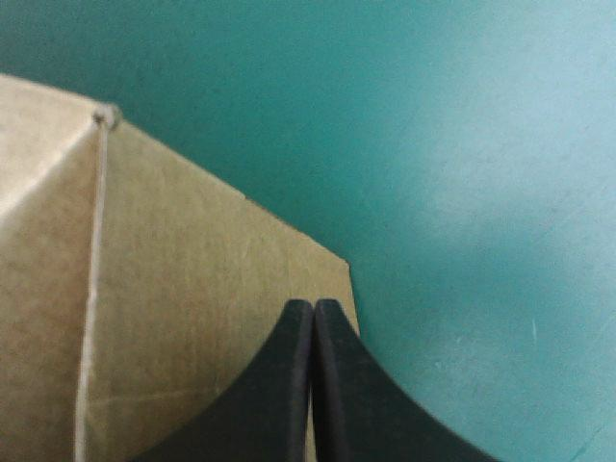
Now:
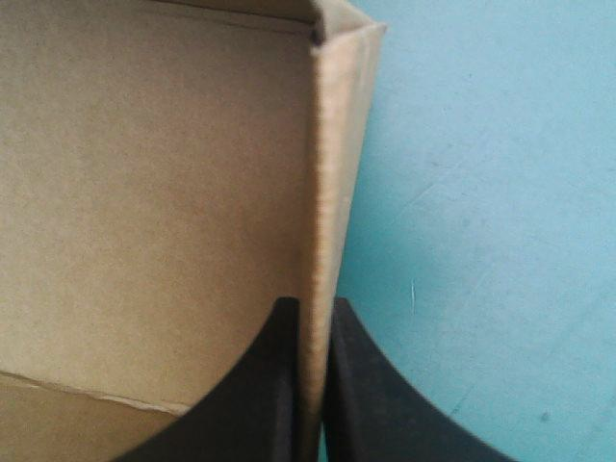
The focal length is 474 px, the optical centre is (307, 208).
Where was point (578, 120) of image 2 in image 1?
out of view
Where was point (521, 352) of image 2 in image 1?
out of view
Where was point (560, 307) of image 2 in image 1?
out of view
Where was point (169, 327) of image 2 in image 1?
hidden
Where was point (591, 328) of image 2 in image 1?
out of view
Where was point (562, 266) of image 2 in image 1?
out of view
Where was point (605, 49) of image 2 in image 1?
out of view
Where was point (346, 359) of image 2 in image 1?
on the gripper
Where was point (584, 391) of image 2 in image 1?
out of view
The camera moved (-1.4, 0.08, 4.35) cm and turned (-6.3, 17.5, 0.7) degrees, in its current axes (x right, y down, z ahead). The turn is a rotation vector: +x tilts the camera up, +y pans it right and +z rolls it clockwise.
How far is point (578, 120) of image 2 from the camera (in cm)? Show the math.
Same point in image 1: out of view, so can't triangulate
Estimated depth ≈ 19.2 cm
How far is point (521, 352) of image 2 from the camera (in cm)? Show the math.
Same point in image 1: out of view, so can't triangulate
Estimated depth ≈ 20.1 cm
